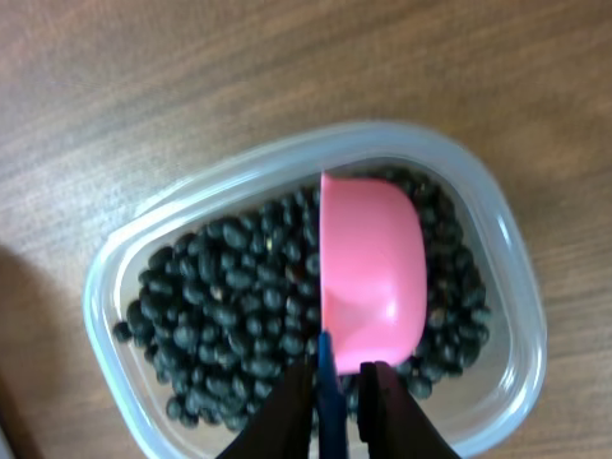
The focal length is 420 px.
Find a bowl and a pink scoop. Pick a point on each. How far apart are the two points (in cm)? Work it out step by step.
Bowl: at (477, 407), depth: about 14.4 cm
Pink scoop: at (372, 246), depth: about 12.9 cm
Offset across the image: about 6.9 cm
Depth offset = 14.4 - 12.9 = 1.5 cm
Total distance = sqrt(offset across the image^2 + depth offset^2) = sqrt(6.9^2 + 1.5^2) = 7.1 cm
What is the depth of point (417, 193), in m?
0.16
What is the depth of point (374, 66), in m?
0.19
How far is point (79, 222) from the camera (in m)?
0.24
